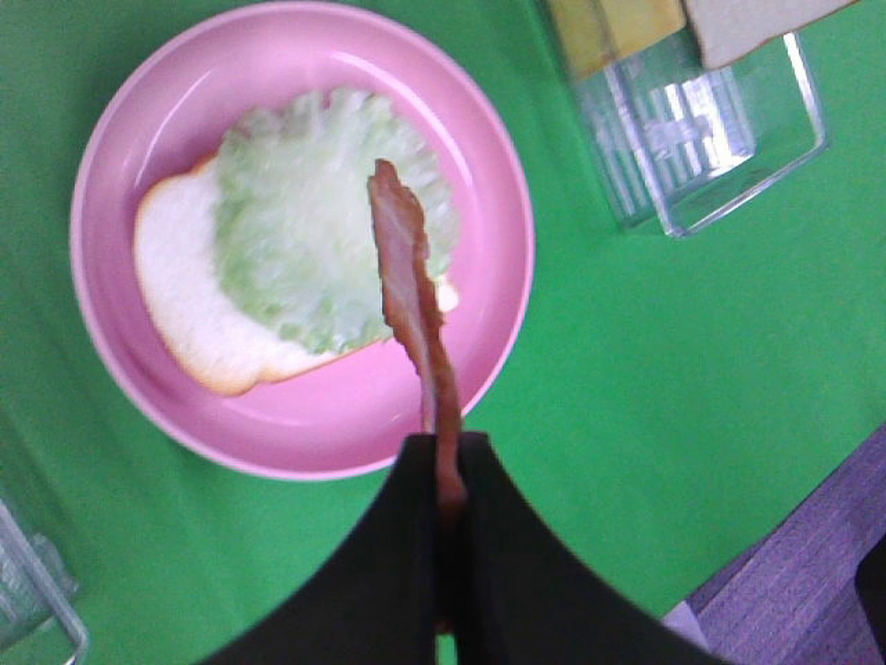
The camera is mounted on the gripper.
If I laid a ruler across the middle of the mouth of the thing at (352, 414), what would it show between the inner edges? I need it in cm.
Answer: about 20.2 cm
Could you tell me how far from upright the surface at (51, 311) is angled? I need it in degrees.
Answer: about 90°
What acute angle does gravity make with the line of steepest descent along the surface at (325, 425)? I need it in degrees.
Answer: about 61°
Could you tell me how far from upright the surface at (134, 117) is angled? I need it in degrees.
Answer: about 33°
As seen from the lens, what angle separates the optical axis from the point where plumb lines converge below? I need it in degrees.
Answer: about 25°
